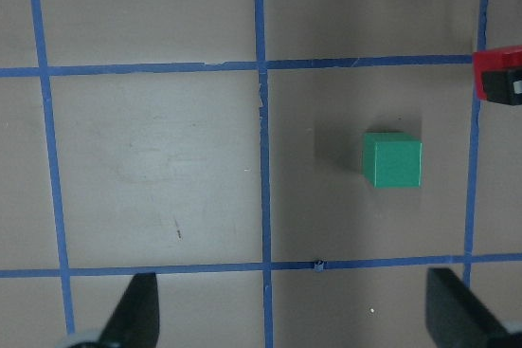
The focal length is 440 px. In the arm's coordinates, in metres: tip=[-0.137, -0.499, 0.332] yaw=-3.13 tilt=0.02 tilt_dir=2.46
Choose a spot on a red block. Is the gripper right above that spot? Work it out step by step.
Red block: pixel (512, 56)
Where the gripper would land: (262, 135)
Offset right in the picture ~ 0.225 m
Offset up in the picture ~ 0.081 m
Picture right, in the arm's axes = (cos(yaw), sin(yaw)) = (cos(-3.13), sin(-3.13)) = (-1.000, -0.012)
Picture up, in the arm's axes = (-sin(yaw), cos(yaw)) = (0.012, -1.000)
Move = offset right * picture right + offset up * picture up = 0.225 * (-1.000, -0.012) + 0.081 * (0.012, -1.000) = (-0.224, -0.084) m
New position = tip + move = (-0.137, -0.499) + (-0.224, -0.084) = (-0.361, -0.583) m
Distance to move = sqrt((-0.224)**2 + (-0.084)**2) = 0.239 m
Lined up (within 0.02 m)? 0.239 >= 0.02, so no
